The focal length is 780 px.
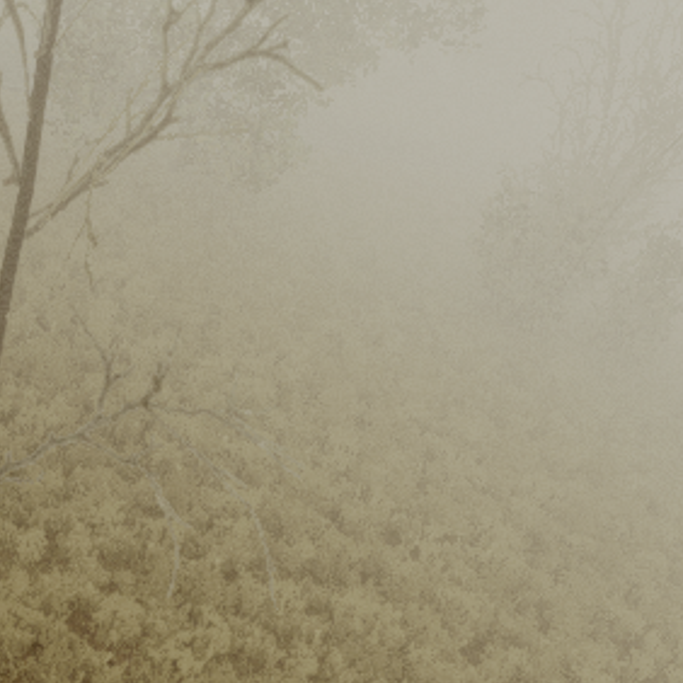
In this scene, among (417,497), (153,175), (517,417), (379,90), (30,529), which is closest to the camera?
(30,529)

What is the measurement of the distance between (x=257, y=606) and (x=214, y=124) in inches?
528

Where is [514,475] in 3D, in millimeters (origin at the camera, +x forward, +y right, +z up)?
(14349, 2989, -2364)

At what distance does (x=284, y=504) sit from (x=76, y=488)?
9.80ft

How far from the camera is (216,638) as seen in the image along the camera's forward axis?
331 inches

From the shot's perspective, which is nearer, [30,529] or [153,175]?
[30,529]

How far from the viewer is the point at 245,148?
19.6 meters

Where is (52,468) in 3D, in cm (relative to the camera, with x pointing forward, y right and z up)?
(972, -376, -163)

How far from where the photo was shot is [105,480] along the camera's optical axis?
10126mm

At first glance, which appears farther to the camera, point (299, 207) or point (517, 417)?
point (299, 207)

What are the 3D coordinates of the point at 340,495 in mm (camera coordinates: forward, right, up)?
(12481, -85, -2419)

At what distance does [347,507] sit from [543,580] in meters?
3.12

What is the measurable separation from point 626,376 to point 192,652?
1655 centimetres

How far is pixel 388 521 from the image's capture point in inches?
476

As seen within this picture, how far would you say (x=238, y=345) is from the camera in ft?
49.7

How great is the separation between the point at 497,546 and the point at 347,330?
6.28 metres

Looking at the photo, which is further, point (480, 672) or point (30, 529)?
point (480, 672)

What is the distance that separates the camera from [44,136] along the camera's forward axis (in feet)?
67.6

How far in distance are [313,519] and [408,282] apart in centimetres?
1204

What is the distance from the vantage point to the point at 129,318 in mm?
14375

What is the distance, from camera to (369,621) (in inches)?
383

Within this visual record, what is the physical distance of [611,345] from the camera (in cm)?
2396

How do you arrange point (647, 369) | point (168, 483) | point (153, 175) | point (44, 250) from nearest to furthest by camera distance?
point (168, 483) → point (44, 250) → point (153, 175) → point (647, 369)
